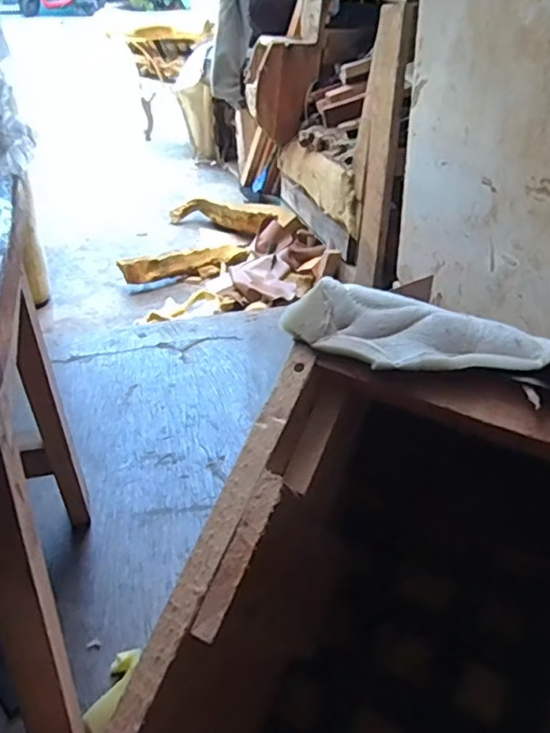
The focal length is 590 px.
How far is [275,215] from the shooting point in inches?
66.58

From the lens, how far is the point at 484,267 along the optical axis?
987mm

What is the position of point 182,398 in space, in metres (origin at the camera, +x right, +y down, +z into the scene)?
(-0.158, 0.054, 1.008)

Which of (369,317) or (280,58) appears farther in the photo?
(280,58)

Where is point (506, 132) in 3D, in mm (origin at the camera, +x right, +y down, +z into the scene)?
(343, -346, 868)

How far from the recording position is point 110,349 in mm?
1110

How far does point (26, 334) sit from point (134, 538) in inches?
13.17

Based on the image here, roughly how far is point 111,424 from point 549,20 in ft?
2.772

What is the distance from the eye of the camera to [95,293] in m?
1.568

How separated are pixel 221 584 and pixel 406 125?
3.455 feet

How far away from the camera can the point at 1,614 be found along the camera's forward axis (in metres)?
0.352

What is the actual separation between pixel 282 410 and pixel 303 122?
1.503 m

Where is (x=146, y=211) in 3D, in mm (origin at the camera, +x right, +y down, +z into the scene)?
(-514, -621, 2312)

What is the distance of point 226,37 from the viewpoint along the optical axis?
202.8 centimetres

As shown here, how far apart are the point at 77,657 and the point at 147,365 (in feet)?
1.797

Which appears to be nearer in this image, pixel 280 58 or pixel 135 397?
pixel 135 397

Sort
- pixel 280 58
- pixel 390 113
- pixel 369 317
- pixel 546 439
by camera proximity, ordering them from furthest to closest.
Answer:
pixel 280 58 → pixel 390 113 → pixel 369 317 → pixel 546 439

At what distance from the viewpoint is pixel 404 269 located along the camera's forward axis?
4.145ft

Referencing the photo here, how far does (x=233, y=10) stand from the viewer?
195.0 cm

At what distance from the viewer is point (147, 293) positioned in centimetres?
160.2

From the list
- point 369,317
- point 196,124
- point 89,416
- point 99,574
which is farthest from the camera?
point 196,124

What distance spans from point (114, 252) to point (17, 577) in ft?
5.127

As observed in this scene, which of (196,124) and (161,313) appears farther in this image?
(196,124)
